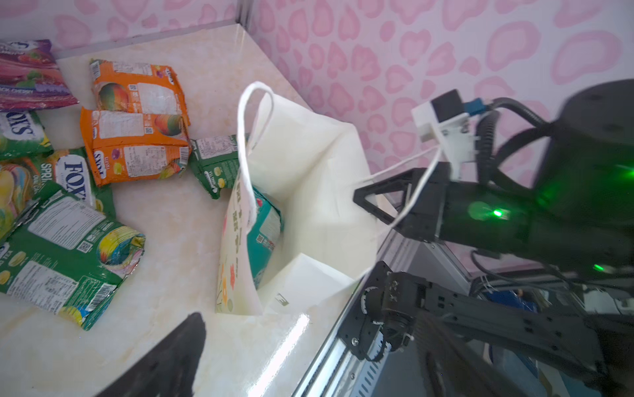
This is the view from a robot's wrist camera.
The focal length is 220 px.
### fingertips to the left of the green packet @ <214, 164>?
no

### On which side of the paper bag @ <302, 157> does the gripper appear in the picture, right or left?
right

